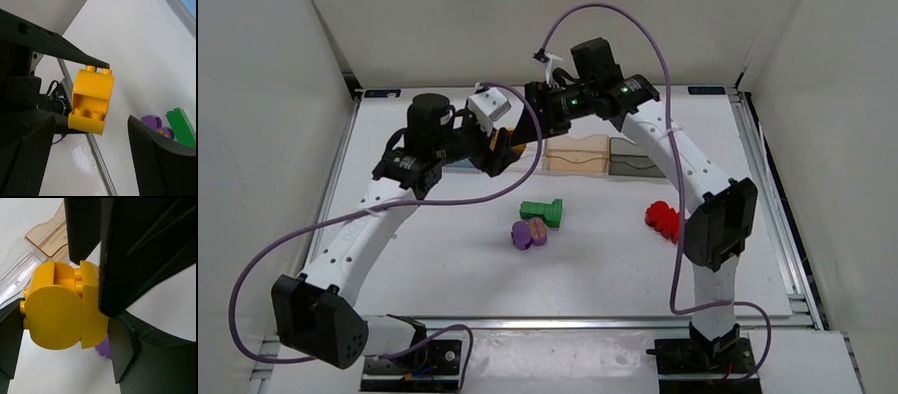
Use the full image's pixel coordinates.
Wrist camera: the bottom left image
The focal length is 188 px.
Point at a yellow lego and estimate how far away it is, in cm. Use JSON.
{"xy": [60, 309], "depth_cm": 12.2}
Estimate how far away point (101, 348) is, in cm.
35.6
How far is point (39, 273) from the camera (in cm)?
12.8
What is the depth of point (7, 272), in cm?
44.4
